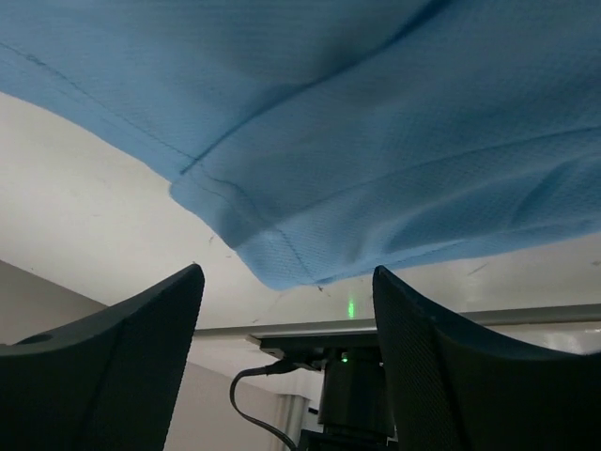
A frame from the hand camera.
The lateral offset of the cloth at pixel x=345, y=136 from the gripper fingertips is 2.1 cm to the right.
